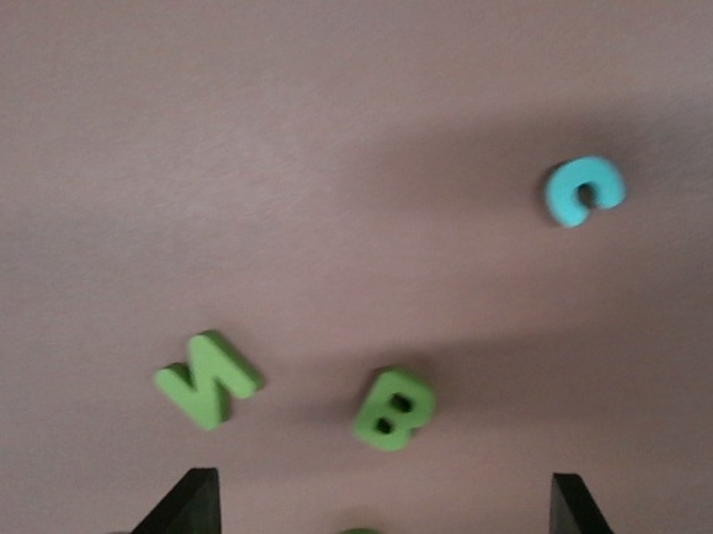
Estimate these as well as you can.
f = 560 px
Would pushing the bright green zigzag letter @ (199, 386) toward the gripper mean moving it leftward in the camera's view? no
When the gripper slides sideways to push the bright green zigzag letter, which side of the gripper leads, right or left, from the camera's view? left
